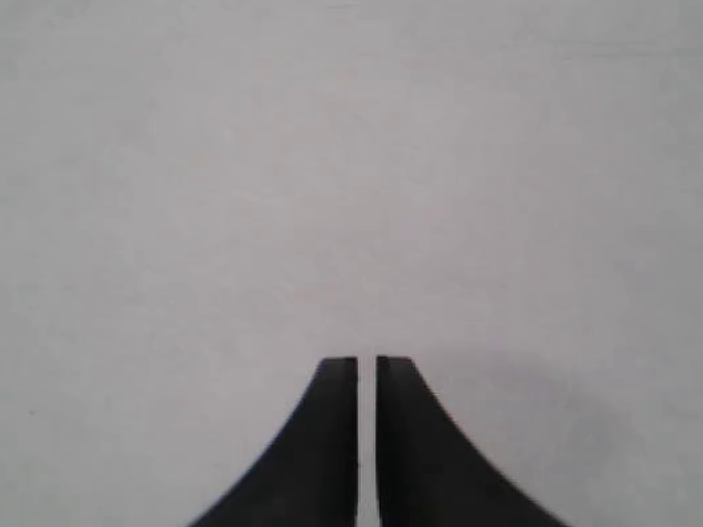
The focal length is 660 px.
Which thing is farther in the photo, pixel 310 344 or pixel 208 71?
pixel 208 71

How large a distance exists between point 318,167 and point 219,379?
101mm

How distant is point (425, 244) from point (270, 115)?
10.2 cm

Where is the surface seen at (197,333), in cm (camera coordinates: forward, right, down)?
(23.8, -5.5, 2.5)

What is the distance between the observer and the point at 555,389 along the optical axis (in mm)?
211

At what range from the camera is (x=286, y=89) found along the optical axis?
0.309m

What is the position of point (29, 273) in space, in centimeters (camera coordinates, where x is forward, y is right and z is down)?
(25.7, -12.4, 0.4)

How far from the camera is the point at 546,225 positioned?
0.247 m

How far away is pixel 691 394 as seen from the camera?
0.207m

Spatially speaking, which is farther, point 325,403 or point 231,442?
point 231,442

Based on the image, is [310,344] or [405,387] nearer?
[405,387]

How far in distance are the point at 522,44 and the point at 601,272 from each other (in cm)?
12.2

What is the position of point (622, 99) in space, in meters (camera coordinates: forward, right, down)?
(0.272, 0.113, -0.069)

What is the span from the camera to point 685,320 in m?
0.221

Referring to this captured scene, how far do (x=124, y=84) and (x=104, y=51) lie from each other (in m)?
0.031

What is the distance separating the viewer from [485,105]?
0.944 ft

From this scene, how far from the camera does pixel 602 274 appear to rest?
0.232 m

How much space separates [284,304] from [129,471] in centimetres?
7.4

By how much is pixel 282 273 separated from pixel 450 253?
64 mm

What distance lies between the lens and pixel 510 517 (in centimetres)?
7.1

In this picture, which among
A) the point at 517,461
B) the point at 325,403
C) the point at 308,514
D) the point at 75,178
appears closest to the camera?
the point at 308,514

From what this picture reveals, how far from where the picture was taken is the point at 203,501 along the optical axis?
0.677ft

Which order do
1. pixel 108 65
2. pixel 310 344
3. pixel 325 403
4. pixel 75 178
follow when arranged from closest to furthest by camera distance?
1. pixel 325 403
2. pixel 310 344
3. pixel 75 178
4. pixel 108 65
